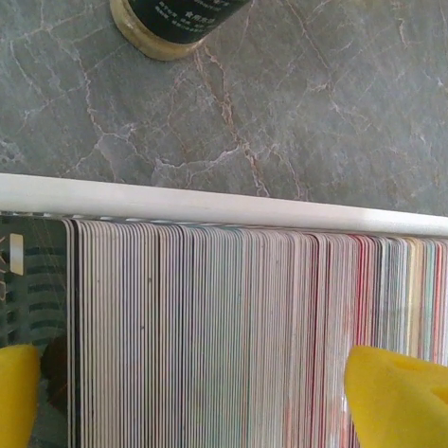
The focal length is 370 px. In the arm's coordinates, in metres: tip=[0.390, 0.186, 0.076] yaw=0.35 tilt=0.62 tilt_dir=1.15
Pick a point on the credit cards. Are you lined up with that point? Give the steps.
Credit cards: pixel (246, 331)
Spot straight below the gripper: (191, 361)
Offset right in the image ≈ 0.017 m
Offset up in the image ≈ 0.006 m
Image right, in the arm's axes = (cos(yaw), sin(yaw)) = (cos(0.35), sin(0.35)) = (0.939, 0.343)
Image up, in the arm's axes = (-sin(yaw), cos(yaw)) = (-0.343, 0.939)
Move = offset right * image right + offset up * image up = 0.017 * (0.939, 0.343) + 0.006 * (-0.343, 0.939) = (0.014, 0.011) m
Goal = tip + move = (0.390, 0.186) + (0.014, 0.011) = (0.404, 0.197) m
Length of the move = sqrt(0.014^2 + 0.011^2) = 0.018 m
Lined up (within 0.02 m)? 0.018 < 0.02, so yes
